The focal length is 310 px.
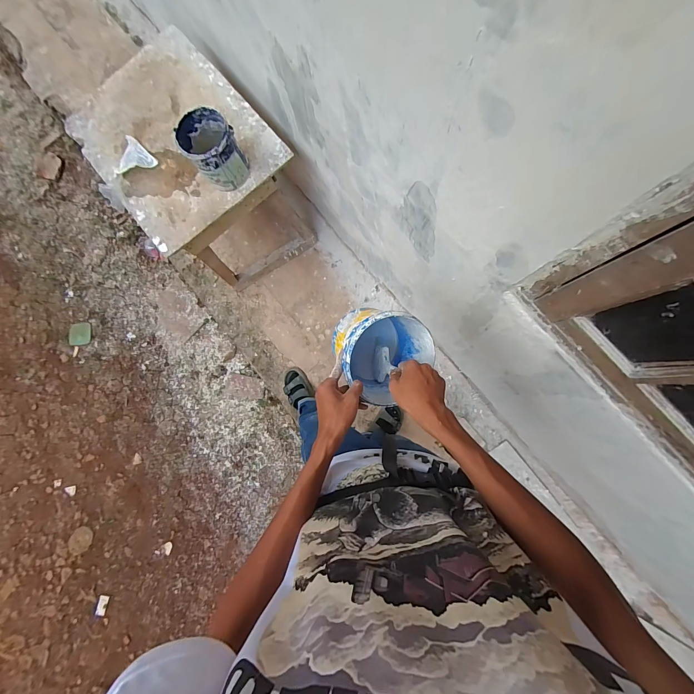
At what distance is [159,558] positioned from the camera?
1526 millimetres

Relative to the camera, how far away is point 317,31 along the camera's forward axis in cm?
59.2

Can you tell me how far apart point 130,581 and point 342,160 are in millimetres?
2084

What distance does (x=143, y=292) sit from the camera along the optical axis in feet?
5.64

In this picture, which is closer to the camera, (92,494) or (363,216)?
(363,216)

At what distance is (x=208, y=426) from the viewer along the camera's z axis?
1.58 metres

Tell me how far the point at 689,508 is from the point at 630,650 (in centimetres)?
65.1

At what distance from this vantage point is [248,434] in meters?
1.56

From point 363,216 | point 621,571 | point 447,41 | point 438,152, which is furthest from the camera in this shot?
point 621,571

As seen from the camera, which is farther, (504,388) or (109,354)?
(109,354)

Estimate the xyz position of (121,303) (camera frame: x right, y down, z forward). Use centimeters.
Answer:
(-123.9, -23.7, 171.5)

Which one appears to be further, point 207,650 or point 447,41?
point 447,41

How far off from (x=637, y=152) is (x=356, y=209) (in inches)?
33.51

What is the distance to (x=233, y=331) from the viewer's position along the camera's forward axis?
1.57 m

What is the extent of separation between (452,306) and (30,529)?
2389 millimetres

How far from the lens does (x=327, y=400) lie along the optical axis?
48.1cm

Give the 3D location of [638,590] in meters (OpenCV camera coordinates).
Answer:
(1.209, 1.009, 1.294)

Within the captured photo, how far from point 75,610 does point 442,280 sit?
2297 millimetres

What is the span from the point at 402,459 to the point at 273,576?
9.43 inches

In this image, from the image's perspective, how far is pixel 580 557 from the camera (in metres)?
0.33

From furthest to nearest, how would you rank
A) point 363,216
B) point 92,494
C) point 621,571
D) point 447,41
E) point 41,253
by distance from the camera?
point 41,253
point 92,494
point 621,571
point 363,216
point 447,41

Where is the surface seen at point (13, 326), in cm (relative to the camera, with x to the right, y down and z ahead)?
(-187.9, -11.4, 175.9)

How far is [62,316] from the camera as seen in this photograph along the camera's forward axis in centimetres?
171.9
